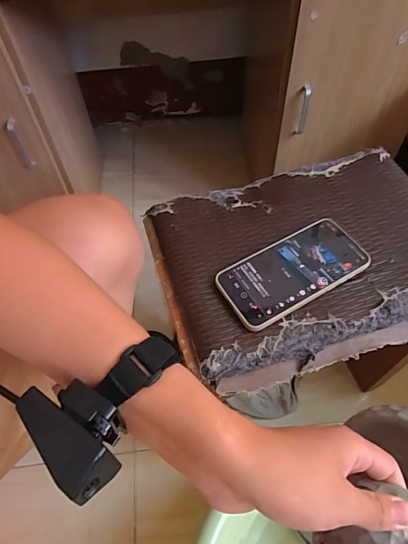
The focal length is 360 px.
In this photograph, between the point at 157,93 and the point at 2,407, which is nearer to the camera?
the point at 2,407

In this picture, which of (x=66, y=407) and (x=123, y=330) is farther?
(x=123, y=330)

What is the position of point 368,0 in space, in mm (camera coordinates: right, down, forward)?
(273, -450, 601)

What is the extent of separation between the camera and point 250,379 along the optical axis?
37.8 centimetres

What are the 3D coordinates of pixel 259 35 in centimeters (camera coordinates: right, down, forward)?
(16.5, -70.7, 108.3)

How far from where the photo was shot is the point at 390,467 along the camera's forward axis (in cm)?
25.0

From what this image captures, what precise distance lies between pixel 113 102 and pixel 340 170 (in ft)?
3.488

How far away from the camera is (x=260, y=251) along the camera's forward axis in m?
0.421

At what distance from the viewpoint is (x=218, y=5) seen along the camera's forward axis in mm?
912

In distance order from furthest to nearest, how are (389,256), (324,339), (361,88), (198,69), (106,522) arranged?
1. (198,69)
2. (361,88)
3. (106,522)
4. (389,256)
5. (324,339)

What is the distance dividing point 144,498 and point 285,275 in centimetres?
51.8

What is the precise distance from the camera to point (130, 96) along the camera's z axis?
1.309m

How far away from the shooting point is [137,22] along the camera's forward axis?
39.98 inches

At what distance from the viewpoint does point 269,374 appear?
38.2 centimetres

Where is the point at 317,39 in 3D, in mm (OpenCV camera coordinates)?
(203, -419, 653)

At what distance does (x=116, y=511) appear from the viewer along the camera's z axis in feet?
2.120

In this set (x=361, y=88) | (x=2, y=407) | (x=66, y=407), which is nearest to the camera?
(x=66, y=407)

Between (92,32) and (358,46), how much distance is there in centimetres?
77.5

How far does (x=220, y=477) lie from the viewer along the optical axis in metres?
0.213

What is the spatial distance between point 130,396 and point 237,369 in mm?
159

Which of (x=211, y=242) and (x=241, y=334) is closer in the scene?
(x=241, y=334)

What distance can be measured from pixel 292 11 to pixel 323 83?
0.523 feet

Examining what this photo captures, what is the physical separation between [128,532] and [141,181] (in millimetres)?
945
